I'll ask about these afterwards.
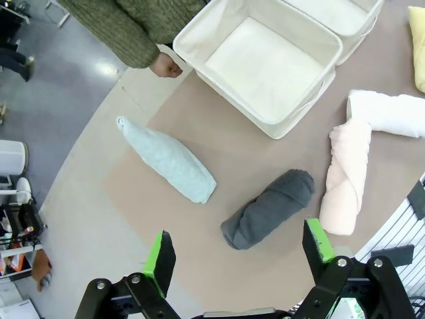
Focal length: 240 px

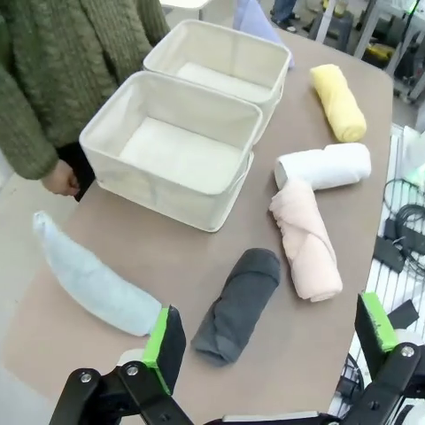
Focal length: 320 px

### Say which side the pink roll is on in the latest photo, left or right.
right

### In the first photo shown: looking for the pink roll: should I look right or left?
right

